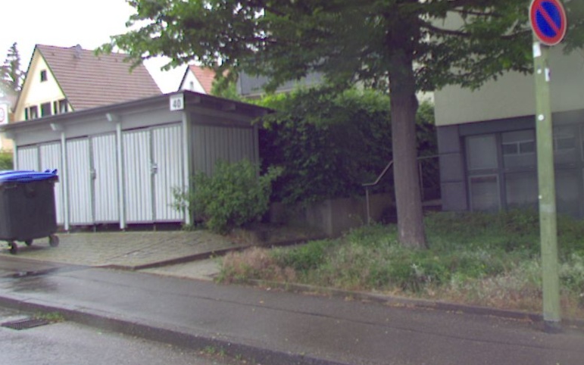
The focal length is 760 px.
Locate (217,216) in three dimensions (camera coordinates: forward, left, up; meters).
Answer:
(11.87, 1.18, -0.51)

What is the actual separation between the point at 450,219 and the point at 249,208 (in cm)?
310

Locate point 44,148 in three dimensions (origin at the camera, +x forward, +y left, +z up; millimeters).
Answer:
(15213, 5002, 656)

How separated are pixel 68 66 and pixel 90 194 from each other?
143ft

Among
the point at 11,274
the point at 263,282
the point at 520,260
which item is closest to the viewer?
the point at 520,260

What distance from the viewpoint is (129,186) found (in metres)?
13.5

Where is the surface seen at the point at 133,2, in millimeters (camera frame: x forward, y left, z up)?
(9529, 2007, 2221)

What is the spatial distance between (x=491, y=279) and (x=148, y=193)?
289 inches

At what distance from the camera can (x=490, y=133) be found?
13.0 m

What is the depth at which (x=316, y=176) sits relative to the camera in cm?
1355

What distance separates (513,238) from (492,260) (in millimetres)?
1780

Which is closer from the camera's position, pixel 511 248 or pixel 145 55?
pixel 511 248

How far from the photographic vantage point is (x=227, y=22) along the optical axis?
873 centimetres

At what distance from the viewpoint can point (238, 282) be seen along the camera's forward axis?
871 cm

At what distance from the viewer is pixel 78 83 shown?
54415mm

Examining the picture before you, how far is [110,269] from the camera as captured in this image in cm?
1021

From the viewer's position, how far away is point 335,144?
13626 mm

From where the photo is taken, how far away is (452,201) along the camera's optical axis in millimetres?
13402

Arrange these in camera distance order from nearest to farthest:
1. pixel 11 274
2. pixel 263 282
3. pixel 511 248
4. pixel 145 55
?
pixel 263 282, pixel 511 248, pixel 11 274, pixel 145 55

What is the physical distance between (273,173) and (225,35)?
3.91 meters

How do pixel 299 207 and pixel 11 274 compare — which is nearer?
pixel 11 274

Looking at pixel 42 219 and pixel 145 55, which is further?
pixel 42 219

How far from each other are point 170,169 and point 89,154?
2180 millimetres
